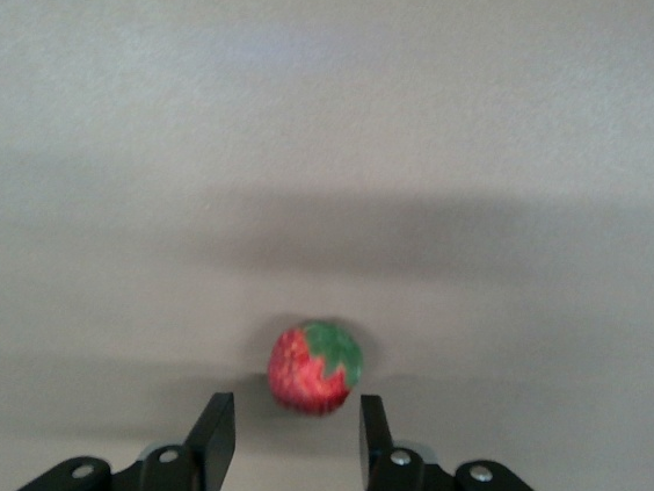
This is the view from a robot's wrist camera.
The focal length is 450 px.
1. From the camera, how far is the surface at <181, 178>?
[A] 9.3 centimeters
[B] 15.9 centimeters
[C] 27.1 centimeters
[B] 15.9 centimeters
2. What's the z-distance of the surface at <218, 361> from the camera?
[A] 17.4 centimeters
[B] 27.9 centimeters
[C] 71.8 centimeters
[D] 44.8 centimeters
[A] 17.4 centimeters
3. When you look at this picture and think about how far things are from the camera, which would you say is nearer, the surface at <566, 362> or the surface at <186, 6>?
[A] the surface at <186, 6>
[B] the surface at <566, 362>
[A] the surface at <186, 6>
